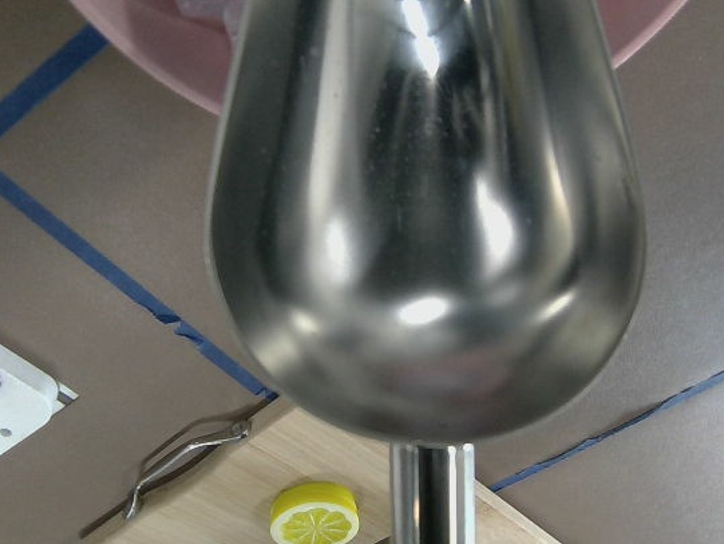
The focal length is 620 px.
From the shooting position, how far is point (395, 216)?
0.101 metres

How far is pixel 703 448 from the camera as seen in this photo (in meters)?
0.466

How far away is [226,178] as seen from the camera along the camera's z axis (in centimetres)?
12.0

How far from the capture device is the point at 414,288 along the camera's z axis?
101 millimetres

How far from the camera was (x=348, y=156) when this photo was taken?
0.103m

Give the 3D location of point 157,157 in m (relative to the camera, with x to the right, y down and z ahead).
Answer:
(-0.093, -0.052, 0.286)

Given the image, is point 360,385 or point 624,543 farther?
point 624,543

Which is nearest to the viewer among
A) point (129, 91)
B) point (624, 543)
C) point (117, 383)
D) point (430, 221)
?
point (430, 221)

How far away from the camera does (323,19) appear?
104 millimetres

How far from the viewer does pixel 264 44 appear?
11.3 cm

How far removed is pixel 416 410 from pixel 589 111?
2.55 inches

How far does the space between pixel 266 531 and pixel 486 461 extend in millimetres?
165

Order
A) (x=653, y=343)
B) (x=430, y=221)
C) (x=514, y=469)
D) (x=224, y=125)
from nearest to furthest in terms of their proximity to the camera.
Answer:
(x=430, y=221)
(x=224, y=125)
(x=653, y=343)
(x=514, y=469)

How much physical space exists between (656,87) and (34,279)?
0.320 m

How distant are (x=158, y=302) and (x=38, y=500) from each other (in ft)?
0.631

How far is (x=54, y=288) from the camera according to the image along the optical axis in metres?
0.321

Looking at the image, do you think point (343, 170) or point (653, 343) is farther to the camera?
point (653, 343)

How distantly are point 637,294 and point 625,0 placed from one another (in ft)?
0.343

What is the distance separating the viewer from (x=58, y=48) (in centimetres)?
25.6

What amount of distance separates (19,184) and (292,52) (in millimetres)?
230

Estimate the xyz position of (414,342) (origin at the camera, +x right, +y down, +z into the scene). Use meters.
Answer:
(0.009, 0.012, 0.102)

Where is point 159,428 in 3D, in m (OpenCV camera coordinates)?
(-0.126, 0.098, 0.388)

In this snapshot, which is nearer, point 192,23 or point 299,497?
point 192,23
